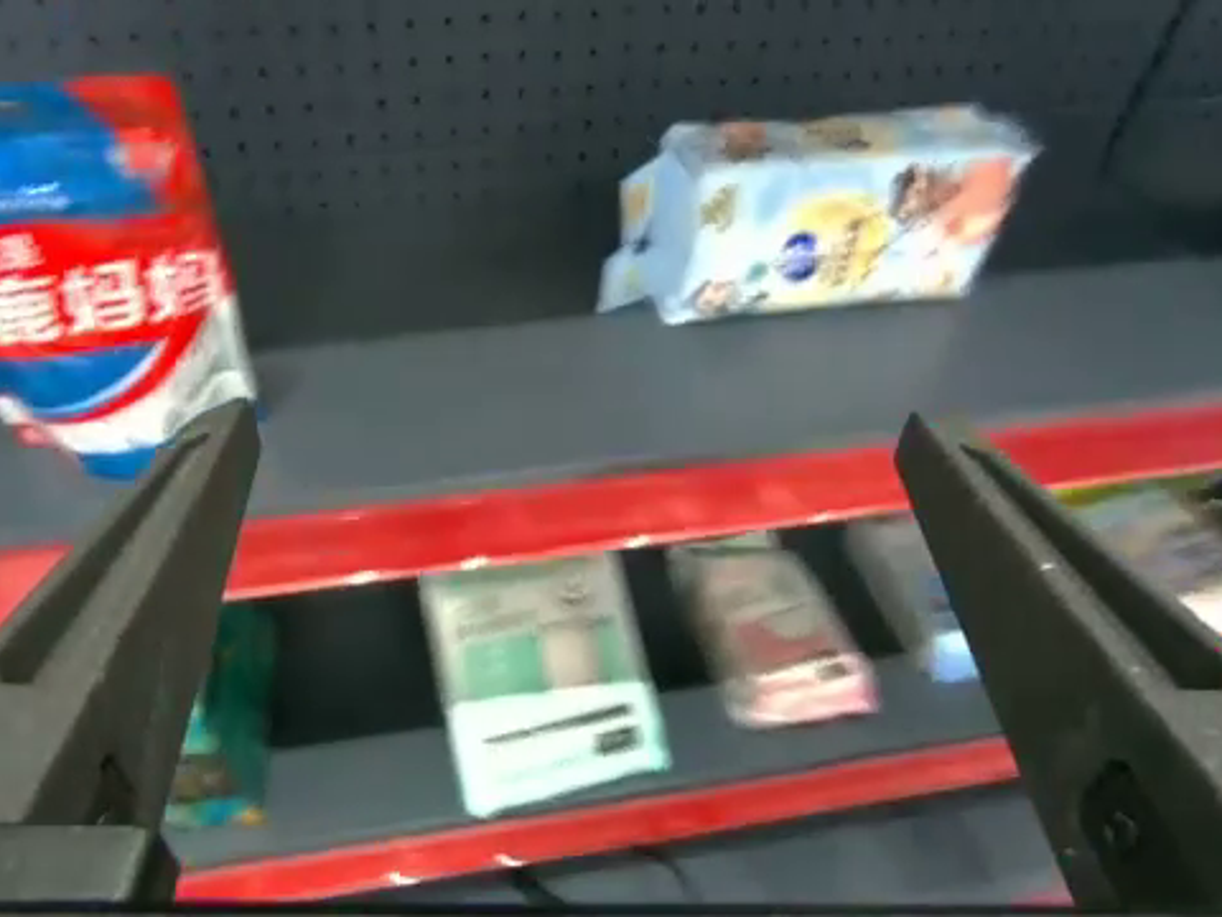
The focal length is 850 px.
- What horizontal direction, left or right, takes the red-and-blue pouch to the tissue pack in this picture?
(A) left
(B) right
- (B) right
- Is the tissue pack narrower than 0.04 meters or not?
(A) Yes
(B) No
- (B) No
